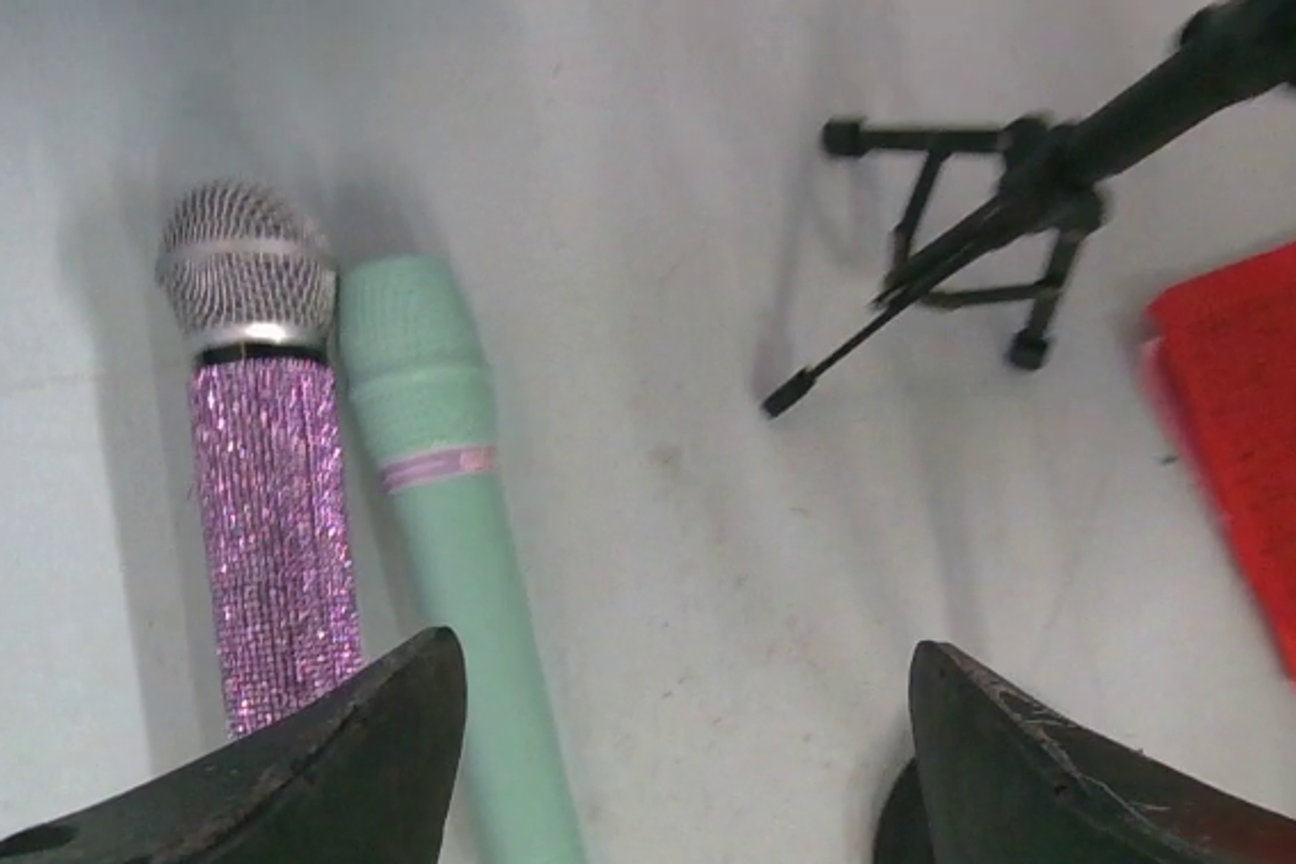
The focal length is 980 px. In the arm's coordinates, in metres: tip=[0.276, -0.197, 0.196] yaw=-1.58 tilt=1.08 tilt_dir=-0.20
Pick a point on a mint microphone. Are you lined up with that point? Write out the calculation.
Mint microphone: pixel (407, 338)
Spot straight below the gripper: (510, 689)
Error right in the image ≈ -0.035 m
Error up in the image ≈ 0.103 m
Image right, in the arm's axes = (cos(yaw), sin(yaw)) = (cos(-1.58), sin(-1.58)) = (-0.009, -1.000)
Image up, in the arm's axes = (-sin(yaw), cos(yaw)) = (1.000, -0.009)
Move = error right * image right + error up * image up = -0.035 * (-0.009, -1.000) + 0.103 * (1.000, -0.009) = (0.103, 0.034) m
Goal = tip + move = (0.276, -0.197) + (0.103, 0.034) = (0.379, -0.163) m
Distance to move = sqrt(0.103^2 + 0.034^2) = 0.108 m
Lined up (within 0.02 m)? 0.108 >= 0.02, so no
